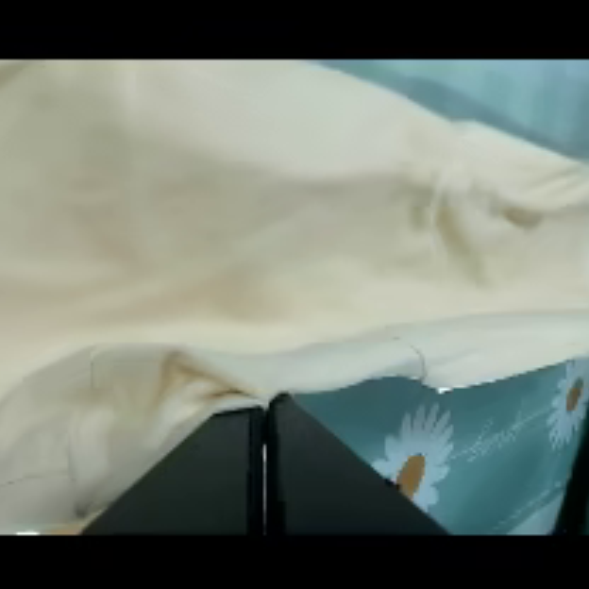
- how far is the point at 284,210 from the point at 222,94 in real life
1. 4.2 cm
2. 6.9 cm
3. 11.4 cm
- 2
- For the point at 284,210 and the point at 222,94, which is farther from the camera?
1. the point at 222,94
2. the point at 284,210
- 2
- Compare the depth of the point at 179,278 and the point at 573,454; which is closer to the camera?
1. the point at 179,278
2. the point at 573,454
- 1
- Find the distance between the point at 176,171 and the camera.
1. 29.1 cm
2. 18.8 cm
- 1
